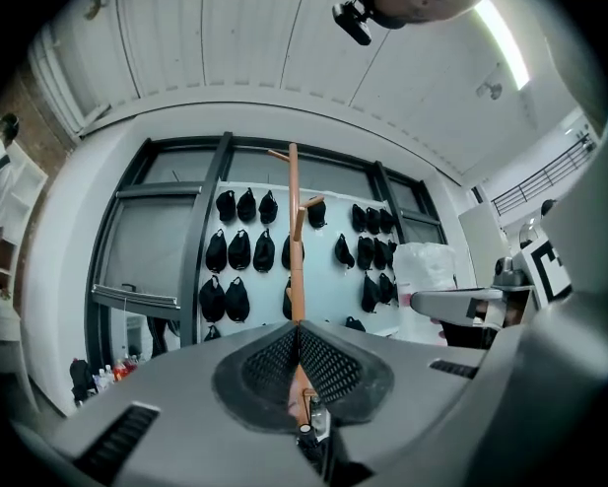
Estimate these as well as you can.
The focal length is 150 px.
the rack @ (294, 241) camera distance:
0.404 m
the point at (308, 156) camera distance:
1.427 m
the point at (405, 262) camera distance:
0.586 m
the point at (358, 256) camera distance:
1.118 m
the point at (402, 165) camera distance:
1.581 m
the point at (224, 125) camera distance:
1.054 m
